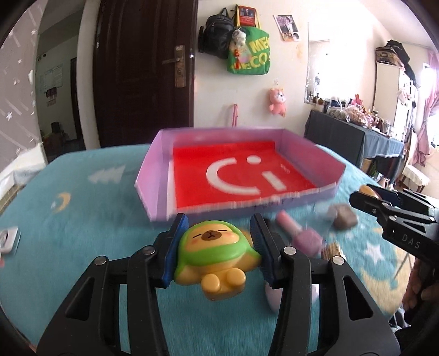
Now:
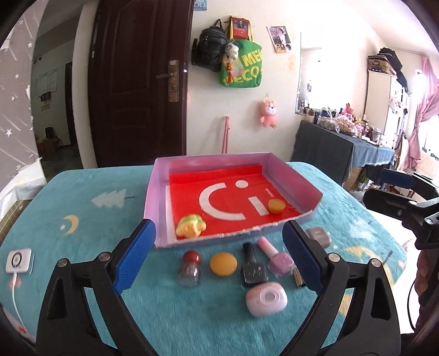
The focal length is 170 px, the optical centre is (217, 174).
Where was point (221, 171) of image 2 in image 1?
[231, 146]
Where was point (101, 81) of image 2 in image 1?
[106, 69]
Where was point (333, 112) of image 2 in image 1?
[343, 102]
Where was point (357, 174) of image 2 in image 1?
[368, 167]
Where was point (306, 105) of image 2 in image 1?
[316, 95]
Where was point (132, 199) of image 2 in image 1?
[131, 174]
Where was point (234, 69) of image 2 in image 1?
[242, 56]
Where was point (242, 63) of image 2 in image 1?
[250, 50]
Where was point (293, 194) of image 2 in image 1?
[311, 170]
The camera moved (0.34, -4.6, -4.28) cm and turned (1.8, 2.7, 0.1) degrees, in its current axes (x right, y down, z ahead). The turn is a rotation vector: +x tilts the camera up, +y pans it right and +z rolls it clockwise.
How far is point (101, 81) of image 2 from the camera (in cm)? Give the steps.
Match in image 1: (106, 69)
Lens distortion: too large to triangulate
Estimated depth ~ 85.0 cm
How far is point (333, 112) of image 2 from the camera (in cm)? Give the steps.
Match in image 1: (343, 102)
Lens distortion: too large to triangulate
Estimated depth ~ 136.3 cm
